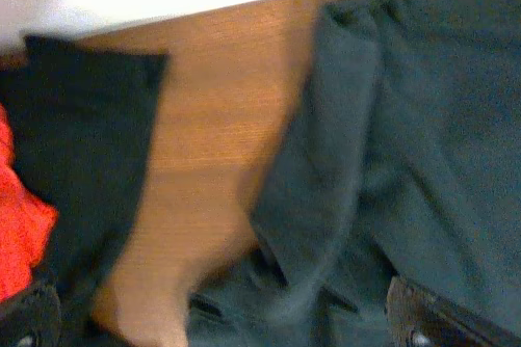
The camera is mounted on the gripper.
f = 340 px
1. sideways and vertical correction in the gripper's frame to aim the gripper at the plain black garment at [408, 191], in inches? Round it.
6 in to the right, 2 in down
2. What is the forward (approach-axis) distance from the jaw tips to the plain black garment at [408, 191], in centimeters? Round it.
16 cm
